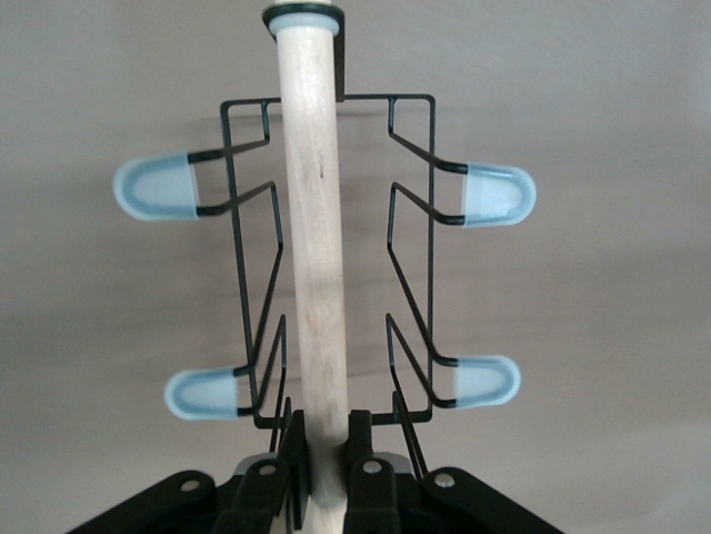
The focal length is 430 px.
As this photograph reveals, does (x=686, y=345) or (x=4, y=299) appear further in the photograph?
(x=686, y=345)

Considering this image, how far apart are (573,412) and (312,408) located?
434 millimetres

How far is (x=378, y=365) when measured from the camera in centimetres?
42.1

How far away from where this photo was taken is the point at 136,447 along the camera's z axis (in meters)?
0.42

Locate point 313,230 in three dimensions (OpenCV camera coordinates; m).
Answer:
(-0.013, -0.011, 0.120)

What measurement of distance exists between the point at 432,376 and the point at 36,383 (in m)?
0.36

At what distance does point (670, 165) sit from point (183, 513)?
1.475ft

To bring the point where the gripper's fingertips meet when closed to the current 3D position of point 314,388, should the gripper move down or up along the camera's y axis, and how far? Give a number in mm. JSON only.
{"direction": "up", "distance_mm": 27}

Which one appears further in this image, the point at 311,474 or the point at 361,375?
the point at 361,375

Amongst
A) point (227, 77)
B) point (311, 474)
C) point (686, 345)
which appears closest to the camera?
point (311, 474)

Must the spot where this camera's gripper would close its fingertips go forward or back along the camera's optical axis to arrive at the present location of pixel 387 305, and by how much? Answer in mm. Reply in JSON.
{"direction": "forward", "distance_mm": 234}

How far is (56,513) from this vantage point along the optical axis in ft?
1.45

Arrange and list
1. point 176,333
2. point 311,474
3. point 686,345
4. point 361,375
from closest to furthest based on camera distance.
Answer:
point 311,474
point 176,333
point 361,375
point 686,345

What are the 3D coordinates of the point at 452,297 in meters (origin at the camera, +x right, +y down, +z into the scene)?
(0.088, 0.024, 0.403)

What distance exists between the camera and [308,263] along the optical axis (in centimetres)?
12.2

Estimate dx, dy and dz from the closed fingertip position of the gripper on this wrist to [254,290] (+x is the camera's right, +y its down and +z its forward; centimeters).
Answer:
(-8.1, -4.5, 21.5)

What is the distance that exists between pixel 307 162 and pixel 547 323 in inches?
14.77

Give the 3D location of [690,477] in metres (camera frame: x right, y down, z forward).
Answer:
(0.407, 0.253, 0.526)

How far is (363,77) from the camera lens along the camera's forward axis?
1.079 ft

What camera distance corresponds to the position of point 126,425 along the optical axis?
414mm

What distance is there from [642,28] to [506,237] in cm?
19.2

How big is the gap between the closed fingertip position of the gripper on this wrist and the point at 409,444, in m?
0.11

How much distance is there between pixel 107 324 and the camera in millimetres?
376

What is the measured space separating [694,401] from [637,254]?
21.1cm

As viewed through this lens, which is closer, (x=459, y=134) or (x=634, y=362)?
(x=459, y=134)

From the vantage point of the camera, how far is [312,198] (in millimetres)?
118

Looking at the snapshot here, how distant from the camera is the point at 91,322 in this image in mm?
374
